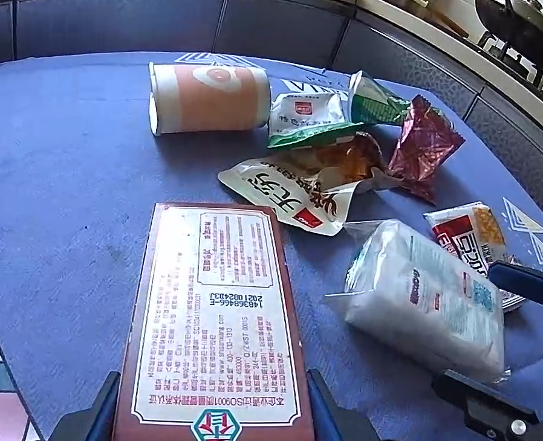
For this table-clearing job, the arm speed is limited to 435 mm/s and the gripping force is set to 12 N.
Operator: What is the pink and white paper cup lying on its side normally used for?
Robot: Holding drinks.
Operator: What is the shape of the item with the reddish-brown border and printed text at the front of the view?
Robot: It is a flat, rectangular box shape.
Operator: Estimate how far from the lens the brown box at <217, 327> is. I need it in centimeters.
Robot: I'd say 11.9 cm.
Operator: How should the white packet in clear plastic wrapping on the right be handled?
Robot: It should be gripped gently so that the soft packet is not crushed and its wrapping is not torn.
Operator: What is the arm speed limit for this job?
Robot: The arm speed limit is 435 mm/s.
